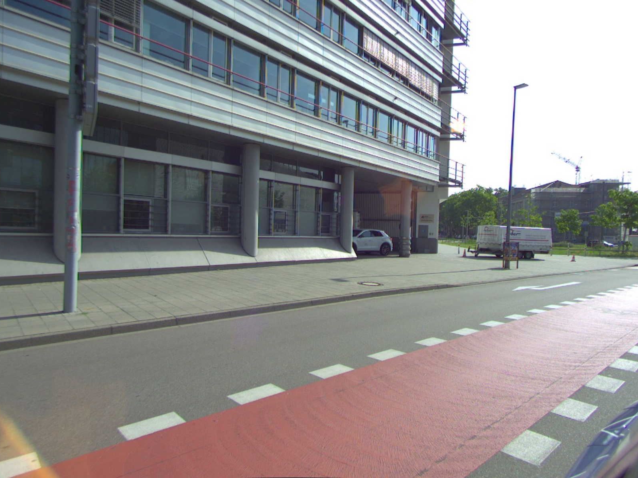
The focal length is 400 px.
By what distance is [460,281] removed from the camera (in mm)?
13329

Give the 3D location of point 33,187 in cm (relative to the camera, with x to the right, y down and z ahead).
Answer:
(-714, -124, 949)

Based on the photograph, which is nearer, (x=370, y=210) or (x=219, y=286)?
(x=219, y=286)

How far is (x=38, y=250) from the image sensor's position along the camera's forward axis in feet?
30.2

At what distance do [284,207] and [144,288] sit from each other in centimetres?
835

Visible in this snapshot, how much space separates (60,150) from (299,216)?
31.1 ft

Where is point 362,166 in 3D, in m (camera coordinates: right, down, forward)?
(2.04, -3.30, 18.84)

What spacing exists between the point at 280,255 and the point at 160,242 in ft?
15.5

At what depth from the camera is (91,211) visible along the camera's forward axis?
10569 millimetres

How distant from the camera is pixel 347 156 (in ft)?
57.7

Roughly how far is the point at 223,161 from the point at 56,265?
645 centimetres

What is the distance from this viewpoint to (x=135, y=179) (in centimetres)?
1168

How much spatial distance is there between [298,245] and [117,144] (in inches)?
305

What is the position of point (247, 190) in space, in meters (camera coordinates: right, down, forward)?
(-2.54, -1.68, 13.92)

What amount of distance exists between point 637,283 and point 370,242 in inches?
472

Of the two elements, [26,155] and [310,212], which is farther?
[310,212]

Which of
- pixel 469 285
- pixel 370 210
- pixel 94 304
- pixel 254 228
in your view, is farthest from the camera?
pixel 370 210

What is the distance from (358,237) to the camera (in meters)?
22.8

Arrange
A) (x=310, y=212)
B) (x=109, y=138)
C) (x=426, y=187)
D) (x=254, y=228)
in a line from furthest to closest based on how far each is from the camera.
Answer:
1. (x=426, y=187)
2. (x=310, y=212)
3. (x=254, y=228)
4. (x=109, y=138)

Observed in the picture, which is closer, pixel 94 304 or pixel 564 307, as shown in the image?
pixel 94 304

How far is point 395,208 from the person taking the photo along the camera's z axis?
97.1ft

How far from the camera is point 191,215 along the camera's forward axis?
13.1 metres

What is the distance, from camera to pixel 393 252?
85.3 ft
